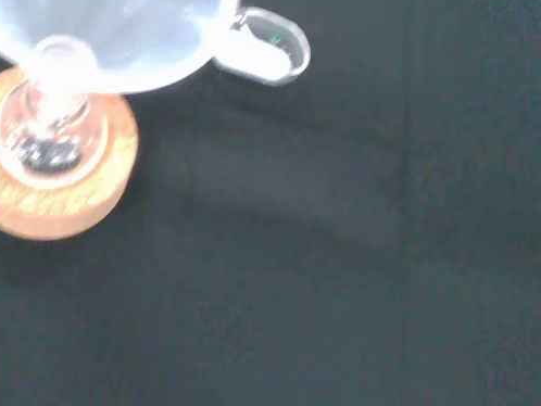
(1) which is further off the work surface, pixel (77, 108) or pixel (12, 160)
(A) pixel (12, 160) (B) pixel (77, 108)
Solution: (B)
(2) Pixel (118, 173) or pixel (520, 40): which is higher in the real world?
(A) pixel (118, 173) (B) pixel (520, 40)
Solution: (A)
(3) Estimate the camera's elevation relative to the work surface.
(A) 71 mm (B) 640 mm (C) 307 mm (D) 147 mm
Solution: (C)
